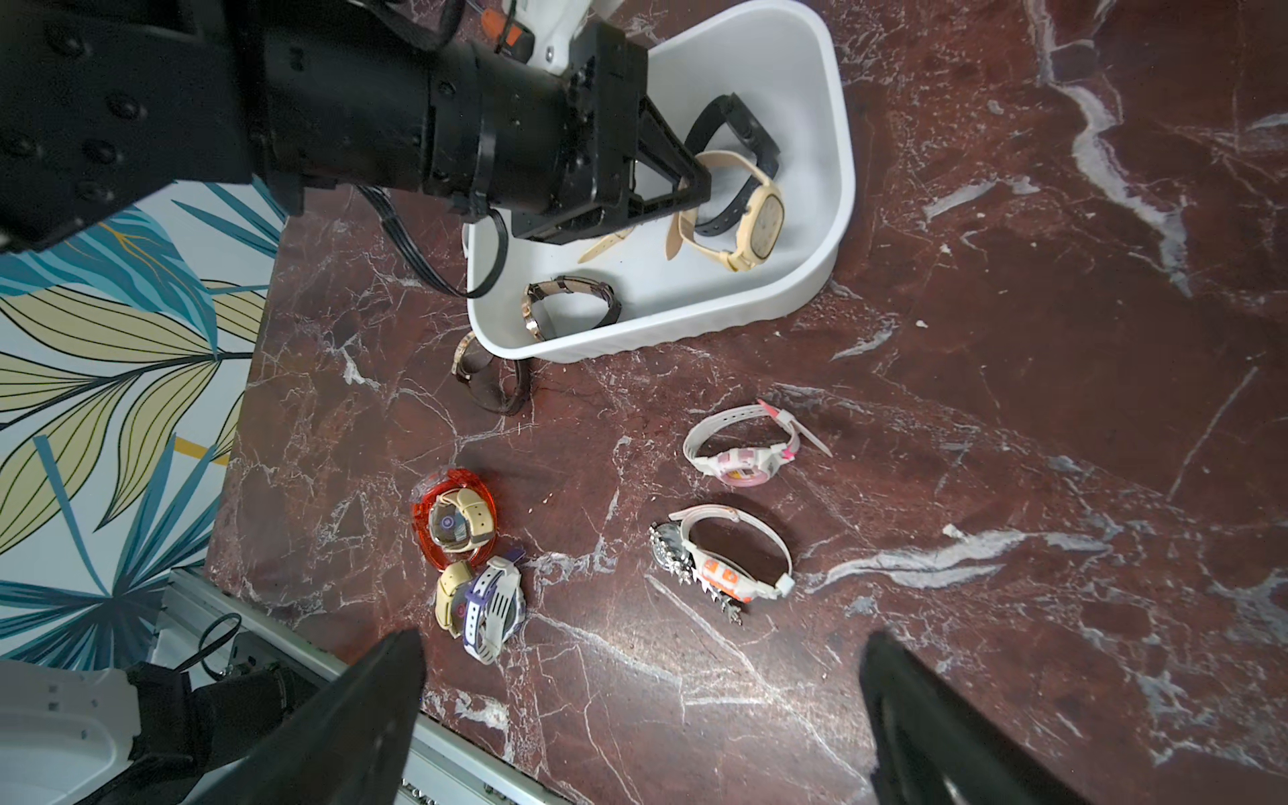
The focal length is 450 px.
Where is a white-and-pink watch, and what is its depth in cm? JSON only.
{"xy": [744, 465], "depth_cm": 24.5}
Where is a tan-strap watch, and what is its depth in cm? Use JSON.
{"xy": [762, 219], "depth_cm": 24.5}
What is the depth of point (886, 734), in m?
0.085
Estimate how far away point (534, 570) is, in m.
0.334
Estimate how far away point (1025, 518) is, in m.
0.212
